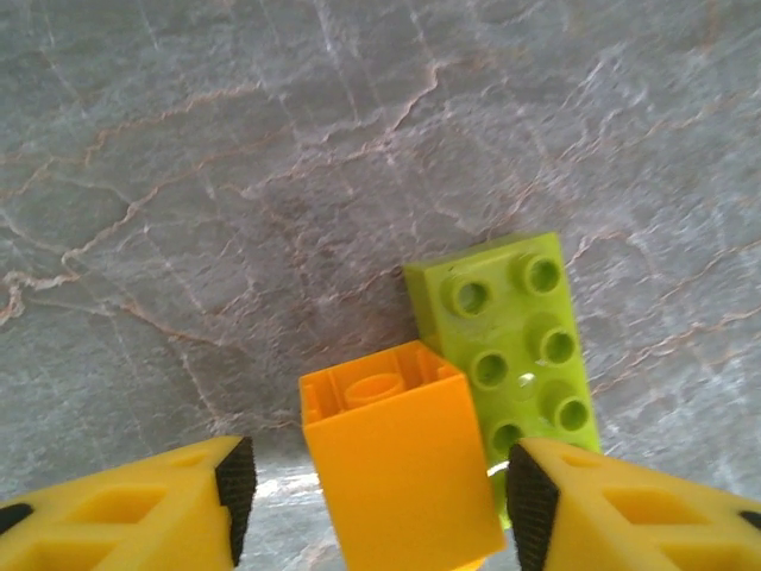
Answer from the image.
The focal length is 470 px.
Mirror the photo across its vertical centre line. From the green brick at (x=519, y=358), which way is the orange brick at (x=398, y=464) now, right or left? right
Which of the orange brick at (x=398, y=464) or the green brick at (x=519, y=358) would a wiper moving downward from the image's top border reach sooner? the green brick
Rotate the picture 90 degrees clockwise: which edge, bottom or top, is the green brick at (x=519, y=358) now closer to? bottom
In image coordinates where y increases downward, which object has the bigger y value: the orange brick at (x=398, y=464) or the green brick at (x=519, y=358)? the orange brick
